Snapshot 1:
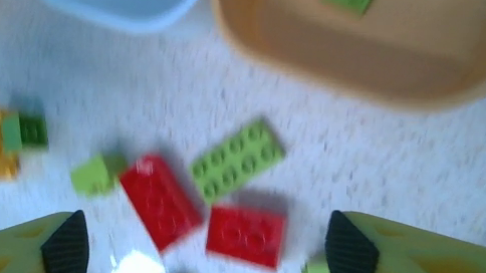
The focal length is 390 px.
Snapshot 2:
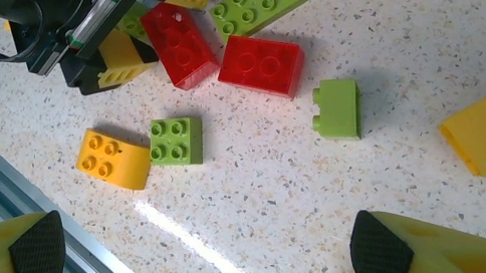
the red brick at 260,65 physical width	3 centimeters
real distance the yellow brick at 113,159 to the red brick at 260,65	13 centimeters
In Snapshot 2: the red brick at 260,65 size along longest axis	5 centimeters
